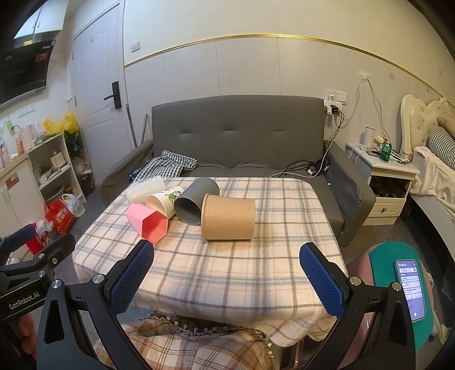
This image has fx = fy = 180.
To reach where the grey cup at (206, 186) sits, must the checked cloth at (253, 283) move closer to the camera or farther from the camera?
Farther
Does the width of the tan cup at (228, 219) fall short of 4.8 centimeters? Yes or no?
No
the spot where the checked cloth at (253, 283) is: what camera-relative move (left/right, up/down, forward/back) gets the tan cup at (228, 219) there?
Right: 3.8 centimeters, down: 9.5 centimeters, back: 4.2 centimeters
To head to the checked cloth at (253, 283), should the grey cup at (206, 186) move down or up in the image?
Down
